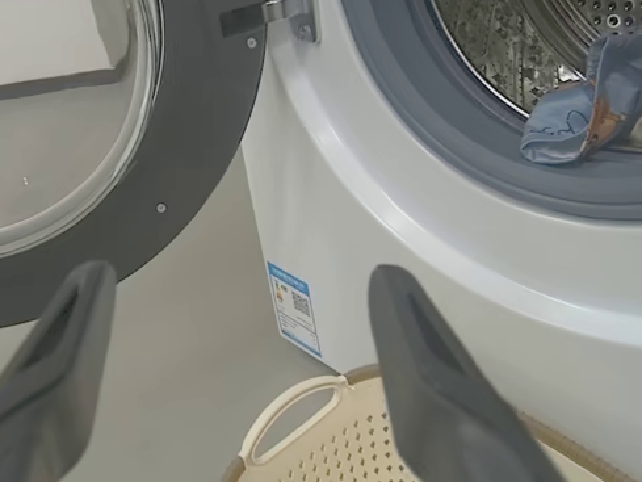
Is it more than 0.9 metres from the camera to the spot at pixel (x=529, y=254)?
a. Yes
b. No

b. No

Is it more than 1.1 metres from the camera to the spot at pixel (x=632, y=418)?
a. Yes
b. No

b. No

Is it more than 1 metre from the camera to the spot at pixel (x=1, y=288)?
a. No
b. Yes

a. No

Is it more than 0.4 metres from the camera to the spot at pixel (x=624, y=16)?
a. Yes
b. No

a. Yes

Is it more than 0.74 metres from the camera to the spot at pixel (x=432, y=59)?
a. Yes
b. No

b. No

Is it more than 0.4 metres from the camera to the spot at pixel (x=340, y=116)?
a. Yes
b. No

a. Yes

